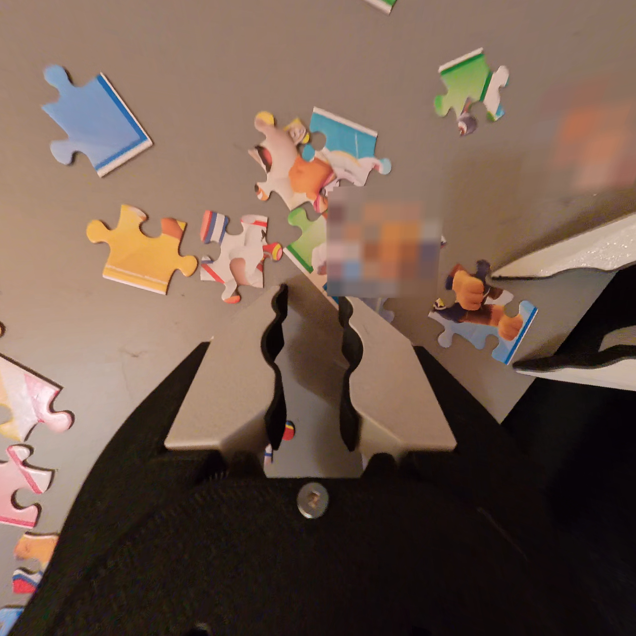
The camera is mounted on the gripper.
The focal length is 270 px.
| the grey-brown table at column 206, row 41 depth value | 14cm |
| pixel column 257, row 38 depth value | 14cm |
| pixel column 348, row 41 depth value | 15cm |
| pixel column 128, row 398 depth value | 15cm |
| pixel column 209, row 397 depth value | 7cm |
| pixel column 197, row 325 depth value | 15cm |
| range to pixel column 137, row 304 | 14cm |
